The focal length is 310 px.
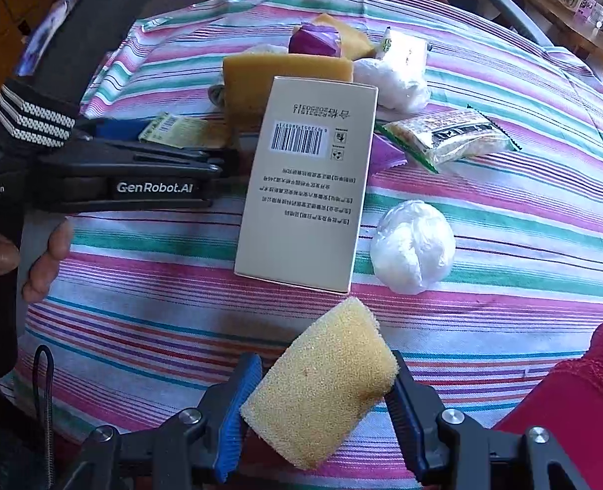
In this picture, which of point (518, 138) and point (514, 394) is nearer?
point (514, 394)

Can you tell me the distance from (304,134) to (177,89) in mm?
216

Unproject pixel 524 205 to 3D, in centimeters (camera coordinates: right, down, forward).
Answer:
(17.3, -3.6, 19.1)

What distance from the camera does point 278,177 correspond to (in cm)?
12.8

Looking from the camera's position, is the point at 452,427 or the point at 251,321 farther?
the point at 251,321

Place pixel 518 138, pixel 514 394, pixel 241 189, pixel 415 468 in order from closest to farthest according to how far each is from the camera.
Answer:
1. pixel 415 468
2. pixel 514 394
3. pixel 241 189
4. pixel 518 138

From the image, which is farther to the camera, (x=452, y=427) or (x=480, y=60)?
(x=480, y=60)

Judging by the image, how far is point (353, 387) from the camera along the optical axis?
8.9 cm

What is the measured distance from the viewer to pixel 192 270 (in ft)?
0.586

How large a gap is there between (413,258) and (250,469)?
13.9cm

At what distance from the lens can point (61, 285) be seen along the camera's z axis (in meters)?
0.178

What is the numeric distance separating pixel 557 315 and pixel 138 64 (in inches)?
19.88

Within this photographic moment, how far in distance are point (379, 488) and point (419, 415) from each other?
0.314 ft

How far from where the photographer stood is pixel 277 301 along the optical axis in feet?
0.550

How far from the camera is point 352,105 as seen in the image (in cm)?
12.6

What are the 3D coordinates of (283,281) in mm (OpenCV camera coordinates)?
(-7, 15, 125)

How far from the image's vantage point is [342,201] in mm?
124

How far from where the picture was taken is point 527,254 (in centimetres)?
17.4

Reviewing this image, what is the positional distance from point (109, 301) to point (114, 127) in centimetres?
12.1

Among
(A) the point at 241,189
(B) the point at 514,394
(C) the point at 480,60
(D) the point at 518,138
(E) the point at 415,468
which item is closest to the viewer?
(E) the point at 415,468

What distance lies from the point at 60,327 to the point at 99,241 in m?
0.071

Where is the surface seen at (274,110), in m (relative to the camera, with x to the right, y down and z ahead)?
(-0.013, -0.062, 0.130)

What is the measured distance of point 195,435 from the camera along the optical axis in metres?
0.066
